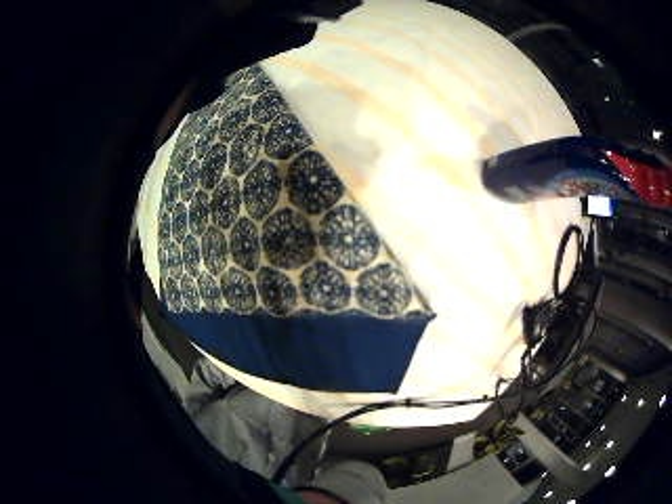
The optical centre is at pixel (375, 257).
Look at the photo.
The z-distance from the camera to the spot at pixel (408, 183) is 4.6 in.
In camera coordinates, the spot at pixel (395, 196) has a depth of 4.6 in.
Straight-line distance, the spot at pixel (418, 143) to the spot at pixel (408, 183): 1.5 in.
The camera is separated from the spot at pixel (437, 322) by 5.7 in.
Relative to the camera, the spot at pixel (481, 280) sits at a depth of 5.6 in.
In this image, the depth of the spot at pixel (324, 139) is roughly 4.0 in.
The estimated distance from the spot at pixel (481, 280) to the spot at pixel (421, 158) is 5.1 in.
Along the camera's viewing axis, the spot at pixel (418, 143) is 4.4 in out.
